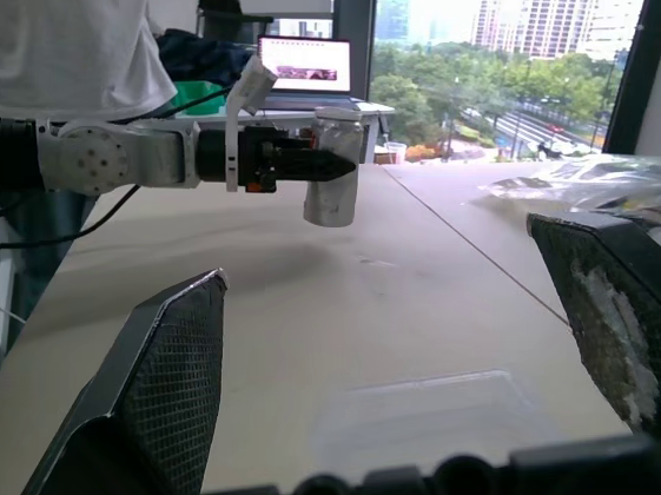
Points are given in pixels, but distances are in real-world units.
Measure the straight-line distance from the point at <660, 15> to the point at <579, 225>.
About 990 millimeters.
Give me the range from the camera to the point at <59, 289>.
About 343 millimeters.
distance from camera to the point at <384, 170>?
About 743 millimeters.
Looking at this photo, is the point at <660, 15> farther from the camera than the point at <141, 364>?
Yes.
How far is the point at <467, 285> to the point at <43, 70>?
About 947 millimeters.
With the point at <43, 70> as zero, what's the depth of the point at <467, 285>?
About -508 millimeters.
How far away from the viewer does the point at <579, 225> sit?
About 81 millimeters.
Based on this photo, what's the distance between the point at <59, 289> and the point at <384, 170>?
About 516 millimeters.
